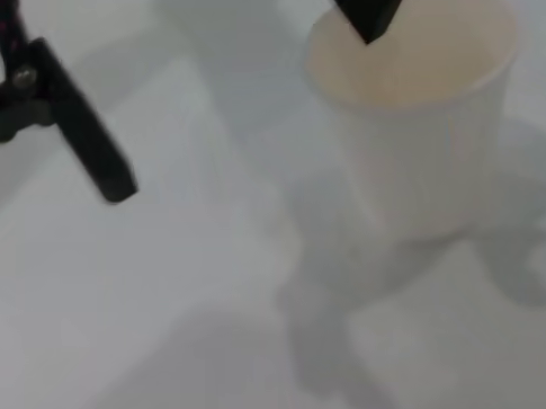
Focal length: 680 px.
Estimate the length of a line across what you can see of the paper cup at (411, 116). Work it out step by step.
True size ≈ 5.7 cm
Edges: (339, 136), (504, 92)
Size in pixels = sqrt((504 - 339)^2 + (136 - 92)^2) = 171 px
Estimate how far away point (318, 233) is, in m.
0.306
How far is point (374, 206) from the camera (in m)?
0.278
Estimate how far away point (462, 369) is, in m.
0.251
